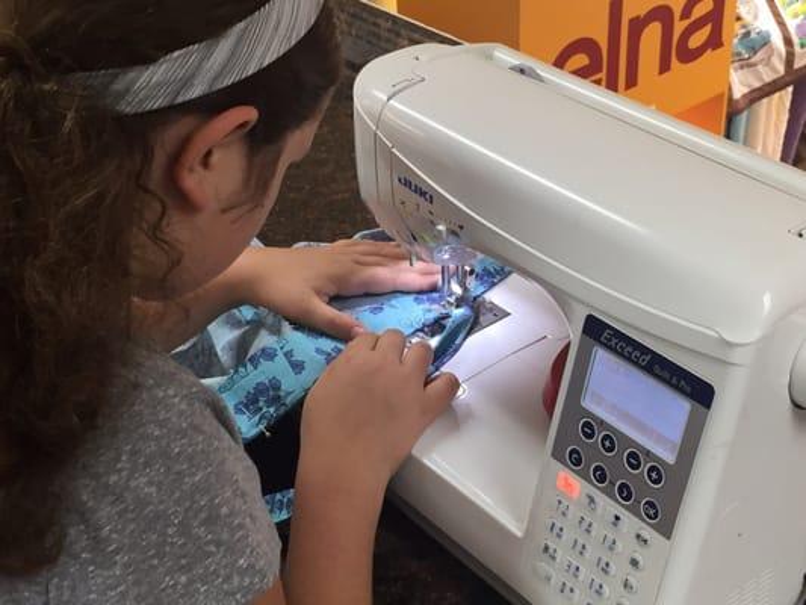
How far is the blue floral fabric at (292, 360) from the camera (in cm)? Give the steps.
Endpoints: (266, 503), (508, 269)
True size ≈ 30.5 cm
Size in pixels = √((508 − 266)² + (503 − 269)²) = 337 px
Focal length ≈ 1040 px
Distance = focal length × true size / size in pixels = 1040 × 30.5 / 337 = 94.1 cm
